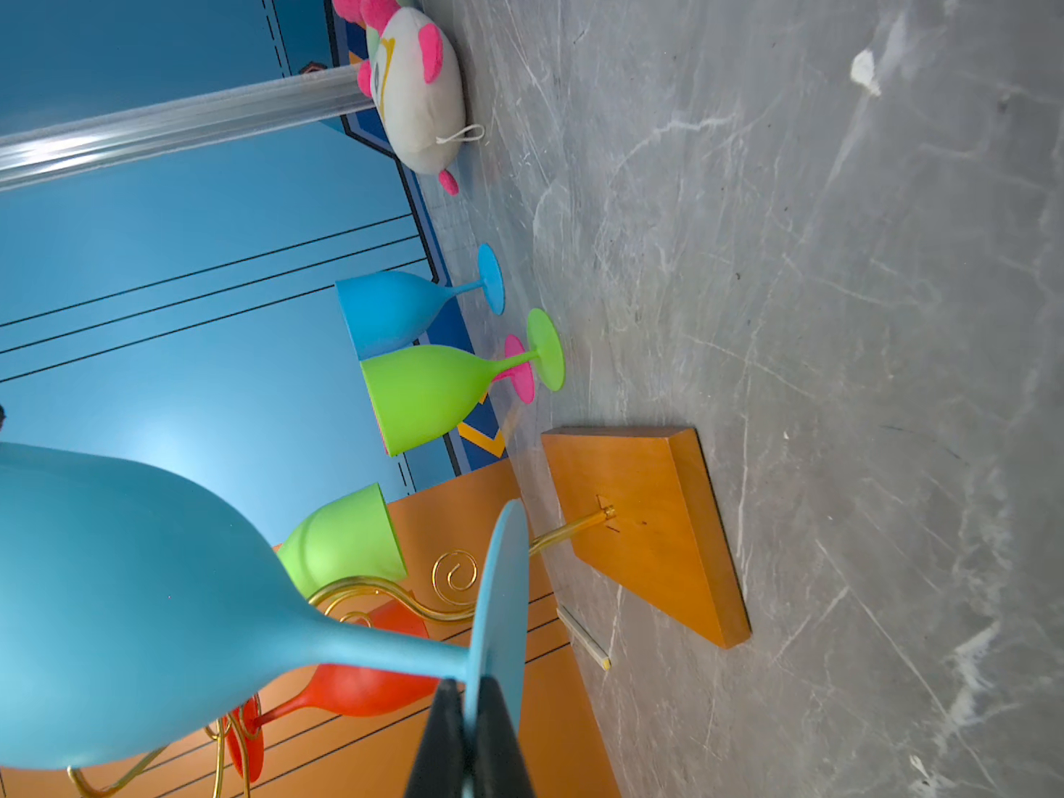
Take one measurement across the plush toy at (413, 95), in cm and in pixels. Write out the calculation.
True size ≈ 7.7 cm
Edges: (377, 108), (460, 80)
Size in pixels = √((460 − 377)² + (108 − 80)²) = 88 px
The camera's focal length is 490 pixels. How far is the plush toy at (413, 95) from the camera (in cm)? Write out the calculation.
Distance from the camera = focal length × true size / size in pixels = 490 × 7.7 / 88 = 42.9 cm
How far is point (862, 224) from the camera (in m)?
0.162
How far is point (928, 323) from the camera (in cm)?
15.3
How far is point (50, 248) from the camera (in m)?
0.698
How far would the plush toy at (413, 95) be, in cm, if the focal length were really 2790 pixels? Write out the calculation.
Distance from the camera = focal length × true size / size in pixels = 2790 × 7.7 / 88 = 244.1 cm
